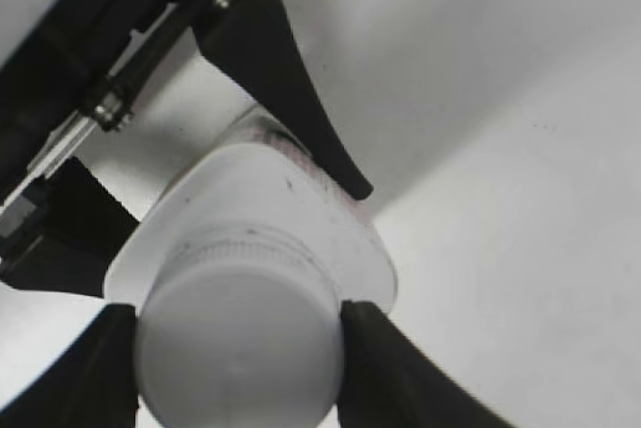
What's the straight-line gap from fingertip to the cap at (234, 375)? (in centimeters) 1.3 cm.
